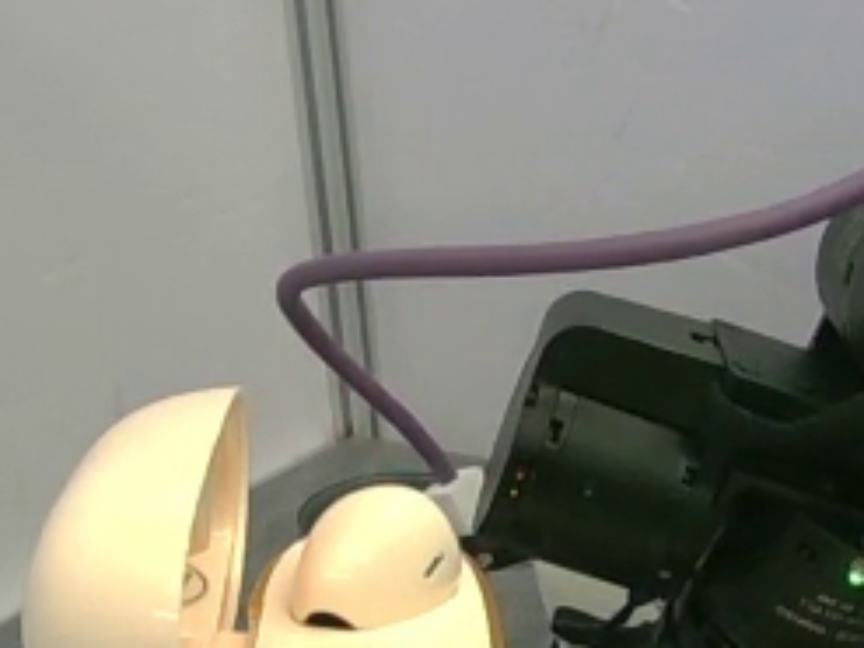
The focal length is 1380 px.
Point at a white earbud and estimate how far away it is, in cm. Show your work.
Location: (383, 558)
Edges: (302, 556), (459, 556)
Size in the image = 459 - 302 = 157 px
Actual size ≈ 1.4 cm
Distance from the camera = focal length × actual size / size in the image = 1380 × 1.4 / 157 = 12.3 cm
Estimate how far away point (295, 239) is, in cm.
98.0
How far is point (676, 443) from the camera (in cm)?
34.2
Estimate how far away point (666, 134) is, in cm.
82.6
